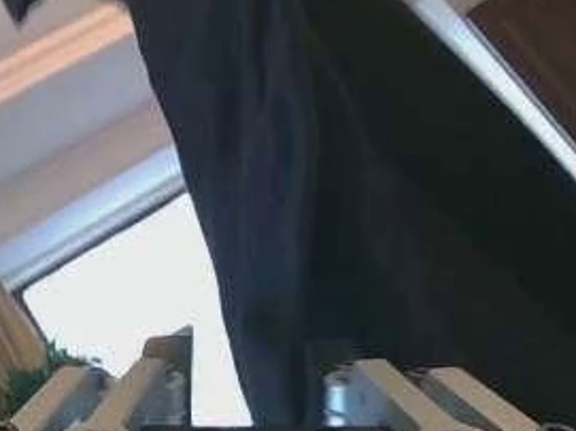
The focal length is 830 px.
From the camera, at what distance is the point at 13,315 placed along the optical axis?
15.814 ft

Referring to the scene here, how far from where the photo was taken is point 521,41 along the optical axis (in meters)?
4.608

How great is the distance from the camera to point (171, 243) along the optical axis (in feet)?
17.587

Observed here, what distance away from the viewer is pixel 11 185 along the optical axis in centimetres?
427.6

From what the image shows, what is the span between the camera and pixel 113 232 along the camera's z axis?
5298 millimetres

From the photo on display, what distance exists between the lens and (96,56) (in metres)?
3.625

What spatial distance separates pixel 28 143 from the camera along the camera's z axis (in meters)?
3.974

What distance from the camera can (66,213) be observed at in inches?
172.33
